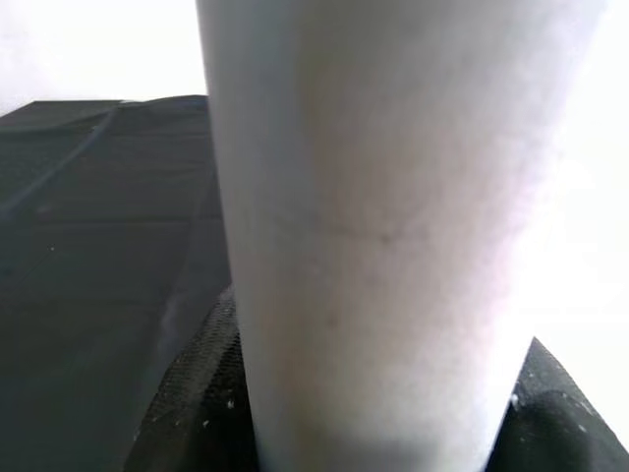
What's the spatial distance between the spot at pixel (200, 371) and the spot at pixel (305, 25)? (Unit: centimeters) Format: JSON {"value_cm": 5.2}
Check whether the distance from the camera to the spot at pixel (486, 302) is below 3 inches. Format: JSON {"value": true}
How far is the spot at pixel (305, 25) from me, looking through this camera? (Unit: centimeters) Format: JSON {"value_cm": 4.2}
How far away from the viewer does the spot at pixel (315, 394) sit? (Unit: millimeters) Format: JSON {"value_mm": 62}
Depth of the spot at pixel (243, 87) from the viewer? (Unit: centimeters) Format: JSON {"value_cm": 4.8}
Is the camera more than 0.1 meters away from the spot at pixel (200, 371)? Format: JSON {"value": false}
